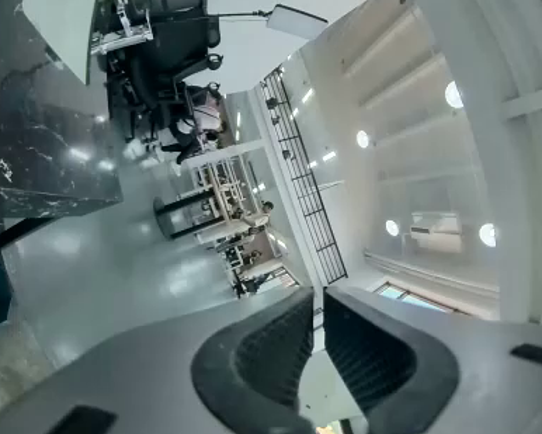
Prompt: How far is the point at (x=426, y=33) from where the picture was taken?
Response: 3.11 m

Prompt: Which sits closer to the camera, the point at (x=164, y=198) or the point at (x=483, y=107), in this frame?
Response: The point at (x=483, y=107)

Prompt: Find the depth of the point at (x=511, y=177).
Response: 0.81 m

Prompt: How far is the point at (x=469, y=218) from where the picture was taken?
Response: 3.86 m

